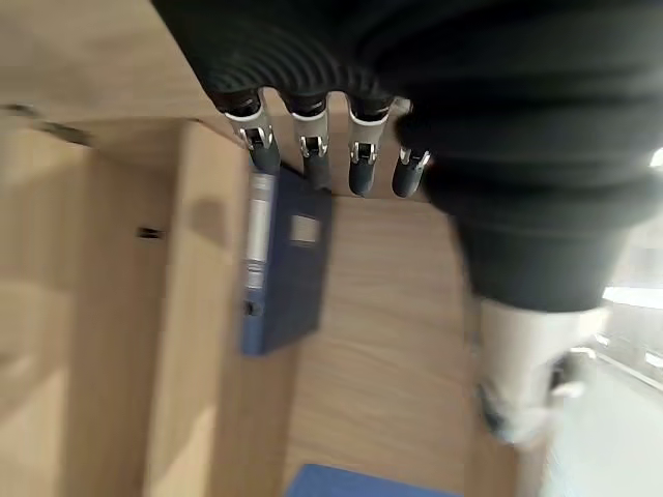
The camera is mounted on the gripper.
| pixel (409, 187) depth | 18.8 cm |
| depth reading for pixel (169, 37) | 29.2 cm |
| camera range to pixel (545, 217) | 6.3 cm |
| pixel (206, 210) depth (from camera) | 41.5 cm |
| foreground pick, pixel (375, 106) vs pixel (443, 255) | Pixel (375, 106) |
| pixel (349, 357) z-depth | 70.1 cm |
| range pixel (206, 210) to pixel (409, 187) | 31.1 cm |
